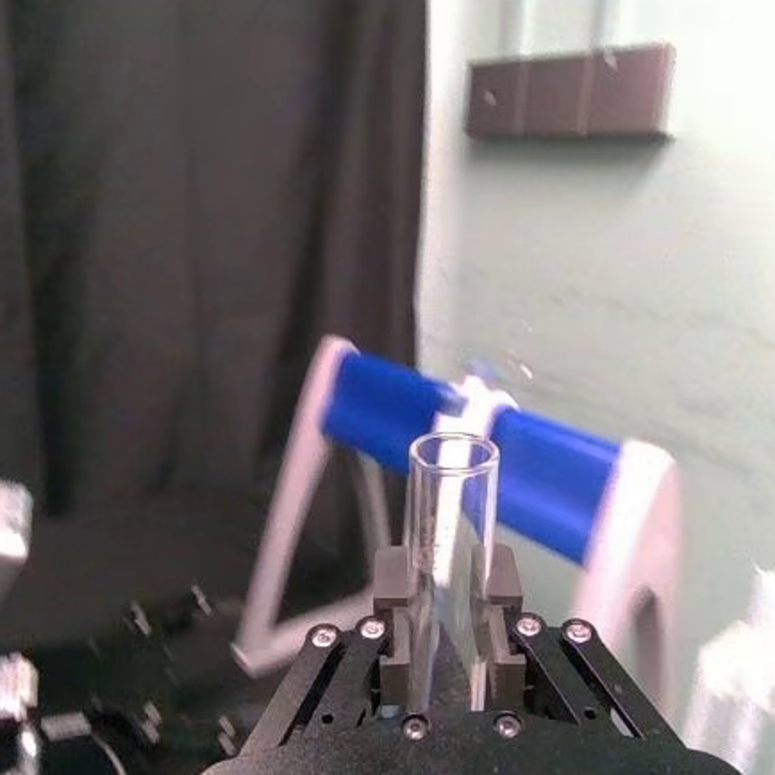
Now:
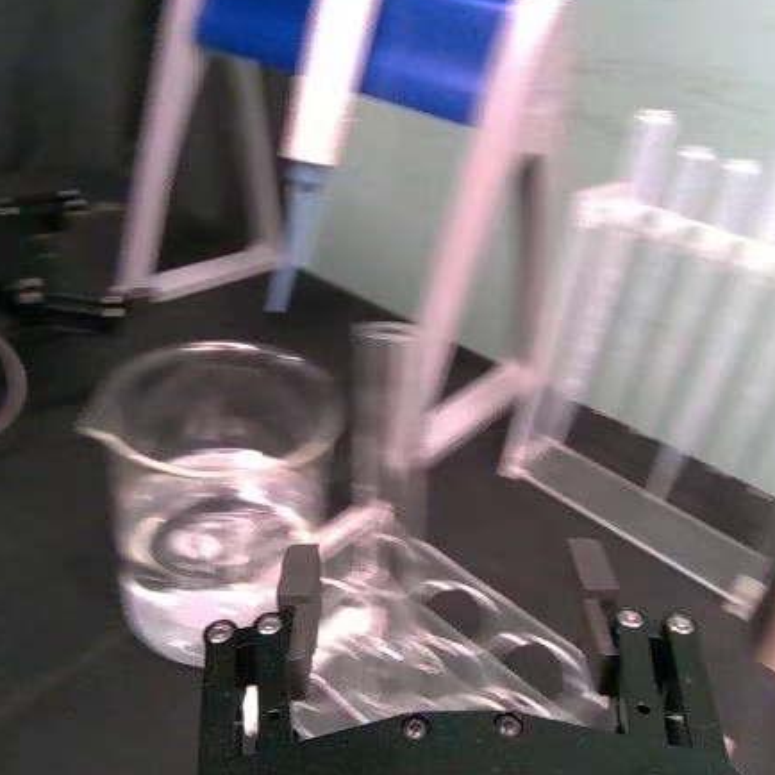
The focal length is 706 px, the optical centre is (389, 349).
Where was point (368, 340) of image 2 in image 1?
hidden
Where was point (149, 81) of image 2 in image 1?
[284, 407]
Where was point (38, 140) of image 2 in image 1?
[182, 464]
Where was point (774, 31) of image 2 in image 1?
out of view
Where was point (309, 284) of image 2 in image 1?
hidden
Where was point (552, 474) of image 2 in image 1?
out of view
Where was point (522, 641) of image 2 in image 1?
out of view
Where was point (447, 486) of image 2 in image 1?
out of view
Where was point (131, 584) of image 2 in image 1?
out of view
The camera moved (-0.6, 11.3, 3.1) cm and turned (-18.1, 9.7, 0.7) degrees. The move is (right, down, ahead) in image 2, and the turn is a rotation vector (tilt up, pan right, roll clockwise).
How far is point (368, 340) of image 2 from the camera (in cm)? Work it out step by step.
Match in image 1: hidden, so can't triangulate
Estimated depth ≈ 58.8 cm
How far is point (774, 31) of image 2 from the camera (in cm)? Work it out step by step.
Match in image 1: out of view, so can't triangulate
Estimated depth ≈ 62.2 cm
